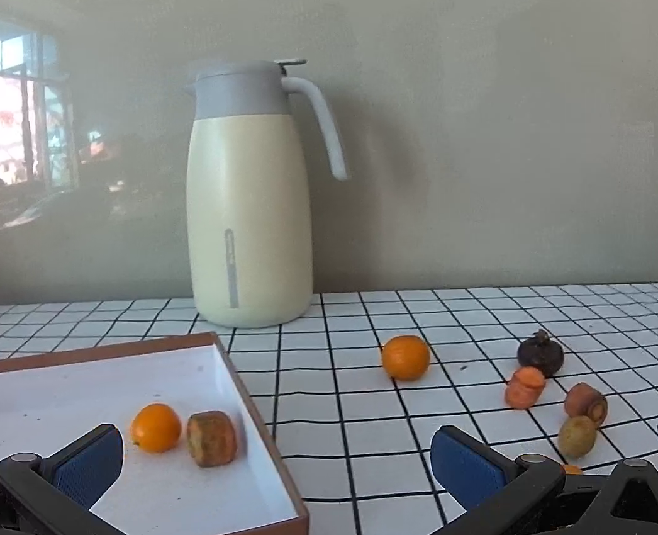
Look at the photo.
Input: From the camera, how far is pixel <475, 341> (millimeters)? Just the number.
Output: 447
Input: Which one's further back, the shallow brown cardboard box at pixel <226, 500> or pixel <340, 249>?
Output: pixel <340, 249>
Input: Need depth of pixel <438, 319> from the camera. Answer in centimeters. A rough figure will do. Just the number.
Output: 50
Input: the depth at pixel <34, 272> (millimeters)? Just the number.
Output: 588
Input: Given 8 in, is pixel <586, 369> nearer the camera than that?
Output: No
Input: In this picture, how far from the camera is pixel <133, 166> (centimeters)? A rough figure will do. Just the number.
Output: 57
